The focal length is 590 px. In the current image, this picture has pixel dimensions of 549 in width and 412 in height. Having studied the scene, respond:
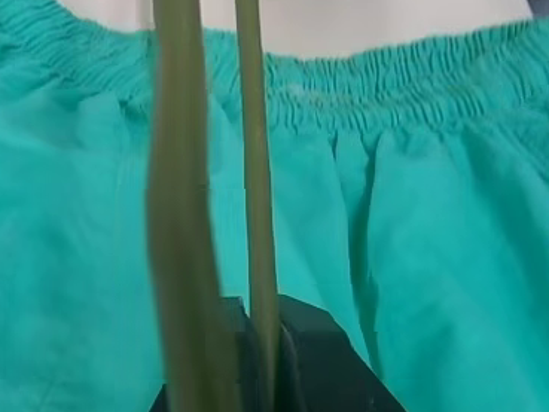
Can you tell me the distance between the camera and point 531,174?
19.3 cm

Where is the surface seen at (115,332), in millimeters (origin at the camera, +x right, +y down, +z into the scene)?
(-39, 31, 138)

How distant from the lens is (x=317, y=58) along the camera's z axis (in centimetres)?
23.7

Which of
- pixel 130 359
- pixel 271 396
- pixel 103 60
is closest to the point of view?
pixel 271 396

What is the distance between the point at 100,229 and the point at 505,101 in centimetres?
14.7

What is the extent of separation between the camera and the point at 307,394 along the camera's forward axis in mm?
68

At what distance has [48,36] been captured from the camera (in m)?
0.217

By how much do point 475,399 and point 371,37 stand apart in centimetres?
15.4

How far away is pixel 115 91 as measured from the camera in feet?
0.651

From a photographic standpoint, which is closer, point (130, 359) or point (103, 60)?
point (130, 359)

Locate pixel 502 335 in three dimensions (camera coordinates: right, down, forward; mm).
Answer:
(62, 36, 164)

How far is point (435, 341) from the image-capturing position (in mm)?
159

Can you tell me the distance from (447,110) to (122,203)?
4.72 inches

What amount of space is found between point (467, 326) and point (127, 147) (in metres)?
0.107

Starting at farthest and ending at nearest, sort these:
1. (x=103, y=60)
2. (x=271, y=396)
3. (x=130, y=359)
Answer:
(x=103, y=60)
(x=130, y=359)
(x=271, y=396)

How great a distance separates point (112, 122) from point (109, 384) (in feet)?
0.278

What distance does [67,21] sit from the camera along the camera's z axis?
224 millimetres

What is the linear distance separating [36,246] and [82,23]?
0.380ft

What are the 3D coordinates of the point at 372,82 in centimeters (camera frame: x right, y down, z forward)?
(3.6, -4.5, 22.8)

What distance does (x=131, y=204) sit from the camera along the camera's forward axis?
15.6 cm

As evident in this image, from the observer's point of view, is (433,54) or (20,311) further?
(433,54)

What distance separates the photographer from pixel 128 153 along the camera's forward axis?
0.170m

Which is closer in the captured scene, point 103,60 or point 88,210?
point 88,210
